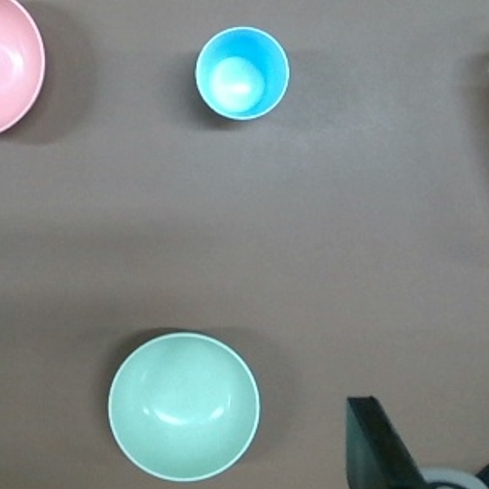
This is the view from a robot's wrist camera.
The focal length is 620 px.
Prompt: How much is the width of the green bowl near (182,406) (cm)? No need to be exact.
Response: 14

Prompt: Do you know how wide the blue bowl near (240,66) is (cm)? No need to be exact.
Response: 8

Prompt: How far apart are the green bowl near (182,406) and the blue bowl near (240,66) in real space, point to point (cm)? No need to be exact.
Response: 33

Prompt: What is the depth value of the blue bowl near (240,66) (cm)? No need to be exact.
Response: 58

